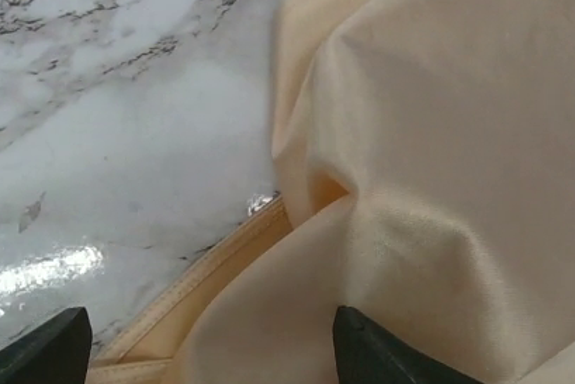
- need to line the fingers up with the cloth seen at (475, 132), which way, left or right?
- Right!
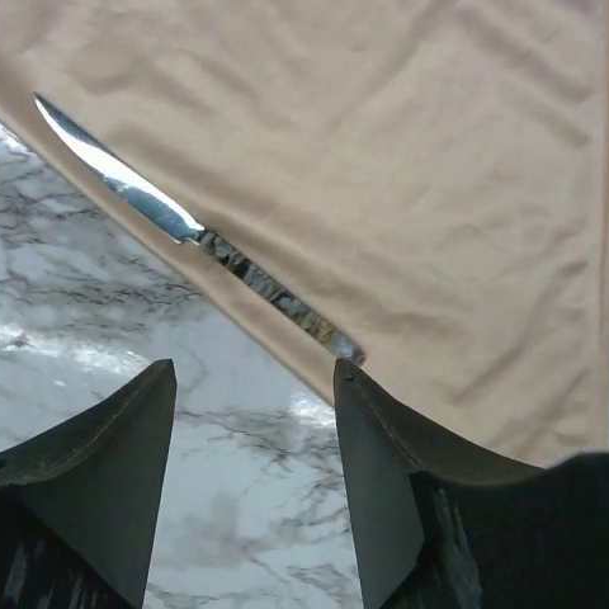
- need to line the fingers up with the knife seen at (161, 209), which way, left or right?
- Left!
